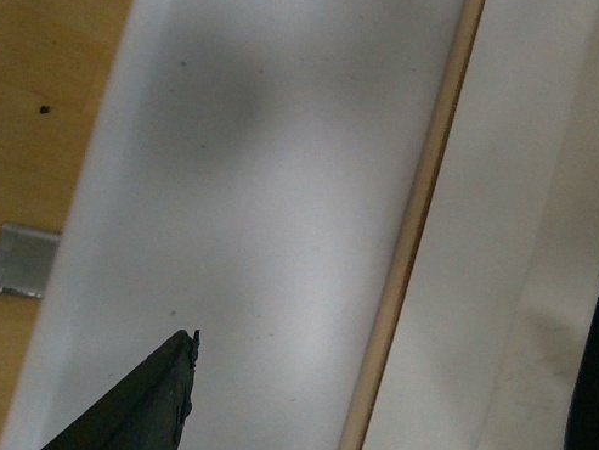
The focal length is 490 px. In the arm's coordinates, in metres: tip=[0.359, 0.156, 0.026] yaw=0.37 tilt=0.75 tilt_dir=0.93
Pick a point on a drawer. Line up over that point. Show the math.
Drawer: pixel (271, 168)
Going straight down, the gripper lands at: (161, 239)
Gap right in the image ≈ 0.051 m
Gap up in the image ≈ 0.029 m
Image right, in the arm's axes = (cos(yaw), sin(yaw)) = (cos(0.37), sin(0.37)) = (0.932, 0.362)
Image up, in the arm's axes = (-sin(yaw), cos(yaw)) = (-0.362, 0.932)
Move = gap right · image right + gap up · image up = 0.051 · (0.932, 0.362) + 0.029 · (-0.362, 0.932) = (0.037, 0.045) m
Target = tip + move = (0.359, 0.156) + (0.037, 0.045) = (0.396, 0.201) m
Distance to move = √(0.037² + 0.045²) = 0.058 m
Lined up before moving (within 0.02 m)? 0.058 ≥ 0.02, so no
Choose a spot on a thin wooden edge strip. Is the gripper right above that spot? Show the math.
Thin wooden edge strip: pixel (418, 231)
Going straight down, the gripper lands at: (161, 239)
Gap right in the image ≈ 0.134 m
Gap up in the image ≈ -0.006 m
Image right, in the arm's axes = (cos(yaw), sin(yaw)) = (cos(0.37), sin(0.37)) = (0.932, 0.362)
Image up, in the arm's axes = (-sin(yaw), cos(yaw)) = (-0.362, 0.932)
Move = gap right · image right + gap up · image up = 0.134 · (0.932, 0.362) + (-0.006) · (-0.362, 0.932) = (0.127, 0.043) m
Target = tip + move = (0.359, 0.156) + (0.127, 0.043) = (0.486, 0.199) m
Distance to move = √(0.127² + 0.043²) = 0.134 m
Lined up (within 0.02 m)? 0.134 ≥ 0.02, so no
